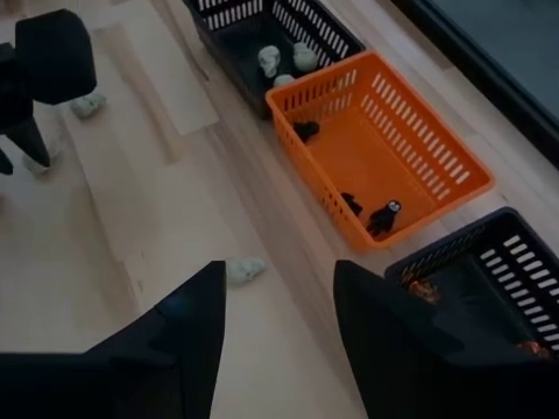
Which image half, left or right, should the arm drop a lid in so it is on the other side from the part of the orange basket seen at (384, 155)?
left
If the wrist turned the camera toward the orange basket seen at (384, 155), would it be turning right or left?
right
